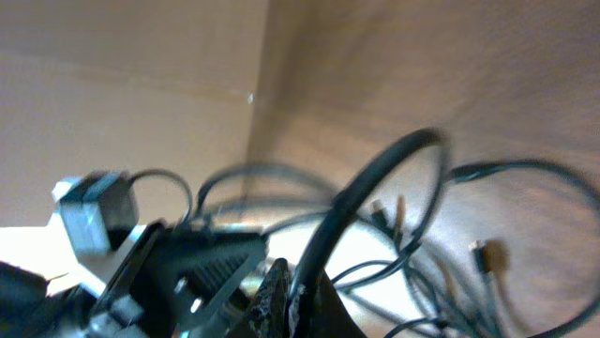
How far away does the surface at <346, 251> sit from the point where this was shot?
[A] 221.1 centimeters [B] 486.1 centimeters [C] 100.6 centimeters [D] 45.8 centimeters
[D]
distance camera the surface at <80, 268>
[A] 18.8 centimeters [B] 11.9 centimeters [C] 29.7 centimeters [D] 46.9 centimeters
[A]
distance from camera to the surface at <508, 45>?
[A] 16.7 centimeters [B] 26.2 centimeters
[B]
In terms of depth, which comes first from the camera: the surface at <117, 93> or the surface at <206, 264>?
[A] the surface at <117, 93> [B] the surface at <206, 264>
[B]
